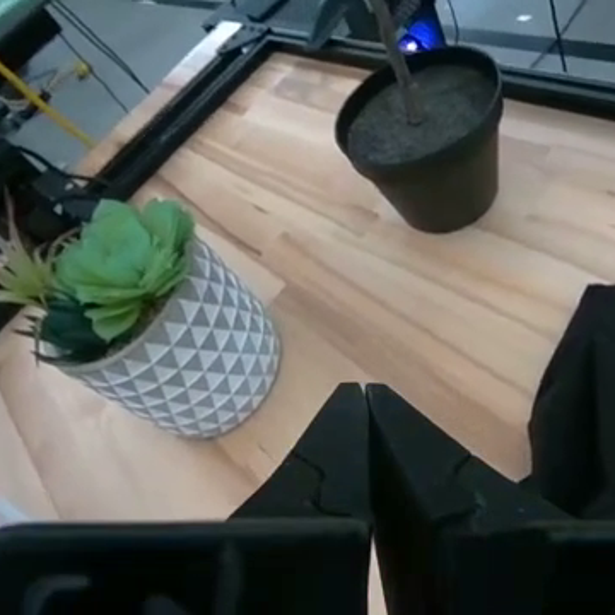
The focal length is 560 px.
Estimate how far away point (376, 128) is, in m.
0.42
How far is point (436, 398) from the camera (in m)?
0.38
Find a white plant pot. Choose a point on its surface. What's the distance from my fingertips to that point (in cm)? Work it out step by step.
Where the fingertips would meet: pixel (374, 406), depth: about 10.9 cm
White plant pot: pixel (192, 373), depth: about 37.9 cm
Forward = object depth - fingertip depth = 37.9 - 10.9 = 27.0 cm
Right of the fingertips: about -9.8 cm
Down from the fingertips: about 2.3 cm
Straight-line distance = sqrt(forward^2 + right^2 + down^2) = sqrt(27.0^2 + (-9.8)^2 + 2.3^2) = 28.8 cm
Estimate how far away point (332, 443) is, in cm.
7.8
